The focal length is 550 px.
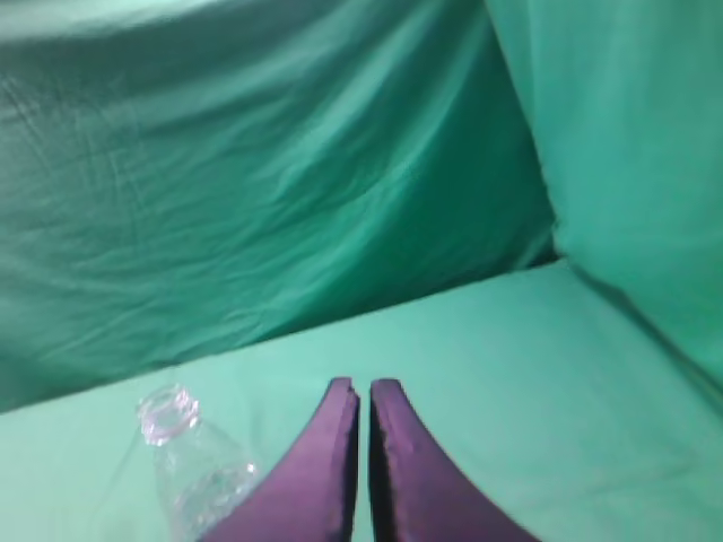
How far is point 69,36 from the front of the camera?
614mm

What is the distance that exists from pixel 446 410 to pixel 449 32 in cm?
40.8

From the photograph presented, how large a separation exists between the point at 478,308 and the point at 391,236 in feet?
0.492

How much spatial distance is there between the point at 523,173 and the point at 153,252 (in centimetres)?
48.1

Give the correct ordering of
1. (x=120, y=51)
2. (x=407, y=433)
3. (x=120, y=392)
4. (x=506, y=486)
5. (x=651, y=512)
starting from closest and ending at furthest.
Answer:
1. (x=407, y=433)
2. (x=651, y=512)
3. (x=506, y=486)
4. (x=120, y=51)
5. (x=120, y=392)

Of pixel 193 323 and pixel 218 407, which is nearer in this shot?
pixel 218 407

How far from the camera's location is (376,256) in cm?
71.3

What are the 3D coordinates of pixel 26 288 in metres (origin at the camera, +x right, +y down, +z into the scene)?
(-0.444, 0.049, 0.736)

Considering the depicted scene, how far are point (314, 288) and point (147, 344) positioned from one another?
0.250 meters

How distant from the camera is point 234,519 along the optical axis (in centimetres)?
6.8

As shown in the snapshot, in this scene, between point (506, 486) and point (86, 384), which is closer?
point (506, 486)

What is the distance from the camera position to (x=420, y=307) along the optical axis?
668mm

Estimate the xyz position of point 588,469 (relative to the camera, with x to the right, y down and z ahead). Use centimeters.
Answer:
(15.3, 14.8, 38.0)

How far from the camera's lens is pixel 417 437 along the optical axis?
90mm

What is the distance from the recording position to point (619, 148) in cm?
42.4

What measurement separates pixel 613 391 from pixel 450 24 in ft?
1.367

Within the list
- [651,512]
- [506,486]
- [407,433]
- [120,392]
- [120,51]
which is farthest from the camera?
[120,392]

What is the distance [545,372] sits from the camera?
0.486 metres

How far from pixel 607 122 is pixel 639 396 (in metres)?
0.211

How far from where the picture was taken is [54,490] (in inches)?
22.35

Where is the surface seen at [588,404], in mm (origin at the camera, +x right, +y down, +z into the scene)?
(174, 120, 434)

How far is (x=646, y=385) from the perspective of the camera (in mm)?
431

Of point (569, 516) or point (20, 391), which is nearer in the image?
point (569, 516)
